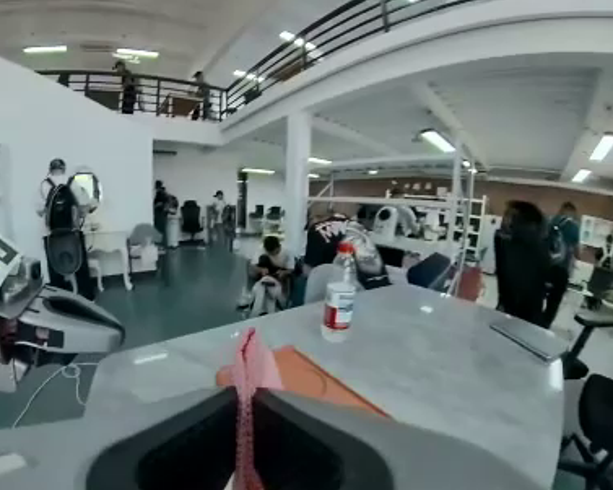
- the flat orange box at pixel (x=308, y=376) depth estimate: 13in
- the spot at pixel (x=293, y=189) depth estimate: 136in
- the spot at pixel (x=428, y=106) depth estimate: 117in
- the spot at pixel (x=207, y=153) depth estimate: 191in
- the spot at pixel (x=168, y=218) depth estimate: 171in
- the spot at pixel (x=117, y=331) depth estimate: 8in
